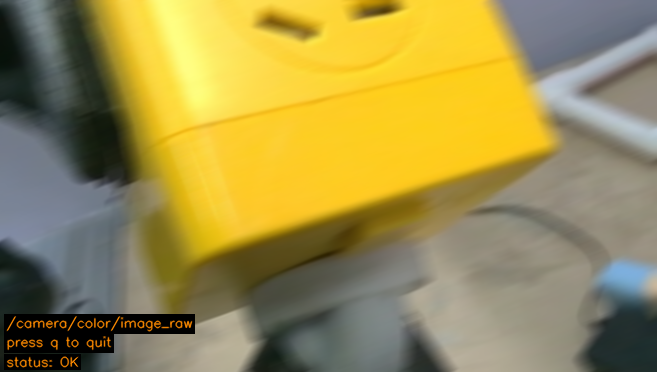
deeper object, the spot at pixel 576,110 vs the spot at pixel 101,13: spot at pixel 576,110
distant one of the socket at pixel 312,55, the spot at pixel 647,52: spot at pixel 647,52
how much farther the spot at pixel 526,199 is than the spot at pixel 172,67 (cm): 46.3
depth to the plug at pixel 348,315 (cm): 10.2
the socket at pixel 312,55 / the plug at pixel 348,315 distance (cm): 4.2
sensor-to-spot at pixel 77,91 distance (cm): 9.9
